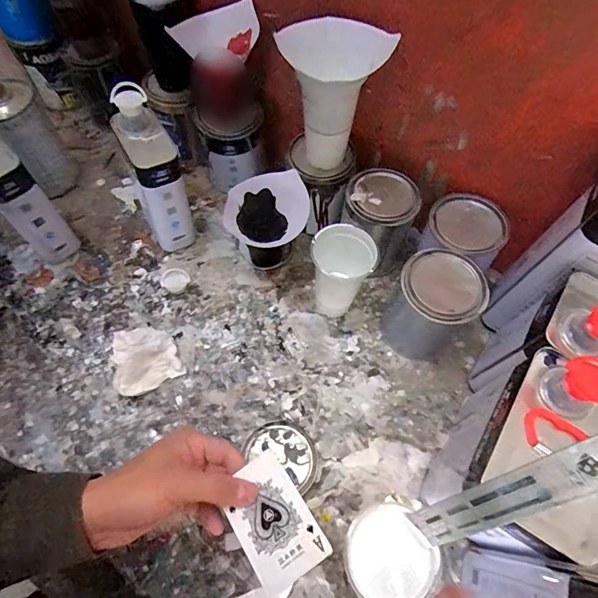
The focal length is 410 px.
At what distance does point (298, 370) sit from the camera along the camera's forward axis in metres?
0.579

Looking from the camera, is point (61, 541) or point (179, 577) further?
point (179, 577)

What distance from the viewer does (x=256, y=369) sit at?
57.5cm

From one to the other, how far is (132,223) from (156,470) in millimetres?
498

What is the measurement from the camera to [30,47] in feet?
2.185

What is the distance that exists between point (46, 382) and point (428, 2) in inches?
25.43

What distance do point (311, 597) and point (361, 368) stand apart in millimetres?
278

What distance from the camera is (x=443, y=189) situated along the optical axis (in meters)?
0.597

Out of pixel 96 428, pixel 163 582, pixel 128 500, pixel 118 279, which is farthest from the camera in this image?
pixel 118 279

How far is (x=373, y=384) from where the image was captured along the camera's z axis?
22.64 inches

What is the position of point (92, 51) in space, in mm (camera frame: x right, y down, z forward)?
(-326, -392, 647)

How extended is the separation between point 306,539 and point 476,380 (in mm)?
358

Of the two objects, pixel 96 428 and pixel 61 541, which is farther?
pixel 96 428

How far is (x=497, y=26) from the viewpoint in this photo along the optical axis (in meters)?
0.401

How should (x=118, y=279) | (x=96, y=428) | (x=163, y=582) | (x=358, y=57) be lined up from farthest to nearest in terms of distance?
(x=118, y=279)
(x=96, y=428)
(x=163, y=582)
(x=358, y=57)

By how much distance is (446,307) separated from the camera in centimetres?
49.5

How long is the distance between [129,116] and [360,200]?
31.4 cm

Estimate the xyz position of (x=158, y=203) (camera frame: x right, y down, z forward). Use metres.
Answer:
(-0.193, -0.132, 0.562)

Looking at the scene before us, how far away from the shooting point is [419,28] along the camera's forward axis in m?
0.448

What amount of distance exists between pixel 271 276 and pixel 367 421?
262 millimetres

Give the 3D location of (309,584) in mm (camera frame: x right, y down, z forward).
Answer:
(12, 324, 464)

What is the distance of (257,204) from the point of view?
603 millimetres
